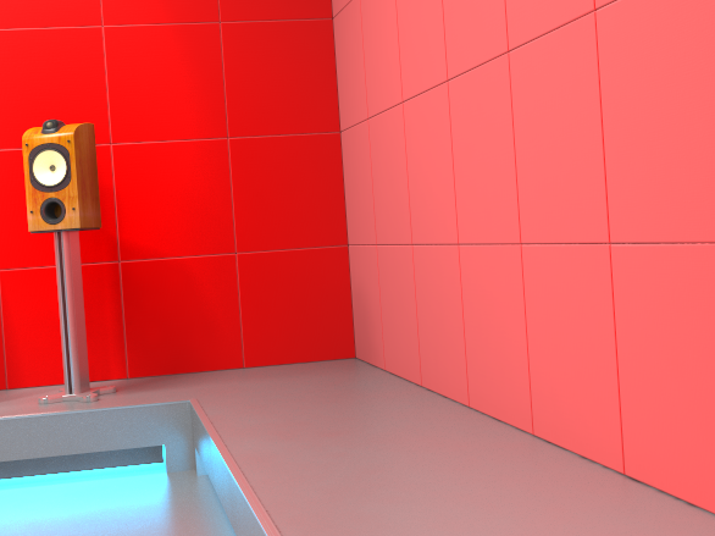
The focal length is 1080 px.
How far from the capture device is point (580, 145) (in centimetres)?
245

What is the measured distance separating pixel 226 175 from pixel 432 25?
1.52 meters

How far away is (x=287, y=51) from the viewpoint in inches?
185

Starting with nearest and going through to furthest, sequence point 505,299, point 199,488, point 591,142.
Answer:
1. point 591,142
2. point 505,299
3. point 199,488

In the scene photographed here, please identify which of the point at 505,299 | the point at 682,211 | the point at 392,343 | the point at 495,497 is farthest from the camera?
the point at 392,343

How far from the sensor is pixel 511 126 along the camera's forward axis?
9.31 feet

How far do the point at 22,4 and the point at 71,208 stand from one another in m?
1.06

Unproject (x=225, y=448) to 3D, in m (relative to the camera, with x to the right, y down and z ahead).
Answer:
(-0.36, 0.49, 2.91)

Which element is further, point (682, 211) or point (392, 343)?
point (392, 343)

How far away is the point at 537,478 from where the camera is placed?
7.86 feet

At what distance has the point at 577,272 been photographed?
252 centimetres

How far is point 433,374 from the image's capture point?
367 centimetres

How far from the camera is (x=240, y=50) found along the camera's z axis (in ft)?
15.3

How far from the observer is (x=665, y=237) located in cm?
212

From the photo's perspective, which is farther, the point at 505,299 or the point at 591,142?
the point at 505,299

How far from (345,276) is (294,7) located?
120 centimetres

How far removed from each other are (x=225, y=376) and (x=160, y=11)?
1.57 metres

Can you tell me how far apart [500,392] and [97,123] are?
90.5 inches

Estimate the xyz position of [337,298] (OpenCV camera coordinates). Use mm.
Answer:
(-90, 134, 4774)

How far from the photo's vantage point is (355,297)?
4717mm

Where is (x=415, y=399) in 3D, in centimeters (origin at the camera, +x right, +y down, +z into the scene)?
(19, 43, 356)

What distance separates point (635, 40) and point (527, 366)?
988mm

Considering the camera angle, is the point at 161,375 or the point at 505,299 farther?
the point at 161,375
